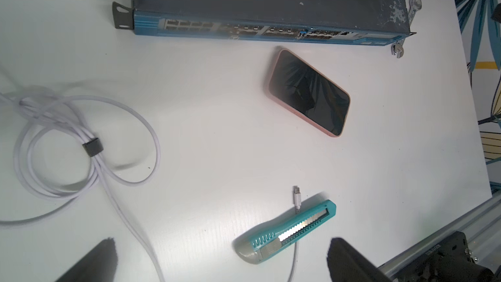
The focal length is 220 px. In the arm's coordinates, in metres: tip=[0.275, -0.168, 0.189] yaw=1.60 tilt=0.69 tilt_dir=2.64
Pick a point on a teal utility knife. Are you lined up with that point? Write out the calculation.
Teal utility knife: at (264, 244)
Where the gripper would land if lowered vertically: (164, 185)
Offset right in the picture ~ 0.126 m
Offset up in the picture ~ -0.074 m
Picture right, in the arm's axes = (cos(yaw), sin(yaw)) = (cos(1.60), sin(1.60)) = (-0.029, 1.000)
Picture up, in the arm's axes = (-sin(yaw), cos(yaw)) = (-1.000, -0.029)
Move = offset right * picture right + offset up * picture up = 0.126 * (-0.029, 1.000) + (-0.074) * (-1.000, -0.029) = (0.070, 0.128) m
Target = tip + move = (0.275, -0.168) + (0.070, 0.128) = (0.345, -0.040) m
Distance to move = sqrt(0.070**2 + 0.128**2) = 0.146 m
Lined up (within 0.02 m)? 0.146 >= 0.02, so no
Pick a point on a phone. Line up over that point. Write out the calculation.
Phone: at (298, 87)
Where the gripper would land if lowered vertically: (164, 185)
Offset right in the picture ~ 0.188 m
Offset up in the picture ~ 0.123 m
Picture right, in the arm's axes = (cos(yaw), sin(yaw)) = (cos(1.60), sin(1.60)) = (-0.029, 1.000)
Picture up, in the arm's axes = (-sin(yaw), cos(yaw)) = (-1.000, -0.029)
Move = offset right * picture right + offset up * picture up = 0.188 * (-0.029, 1.000) + 0.123 * (-1.000, -0.029) = (-0.128, 0.184) m
Target = tip + move = (0.275, -0.168) + (-0.128, 0.184) = (0.147, 0.016) m
Distance to move = sqrt((-0.128)**2 + 0.184**2) = 0.224 m
Already lined up (within 0.02 m)? 0.224 >= 0.02, so no
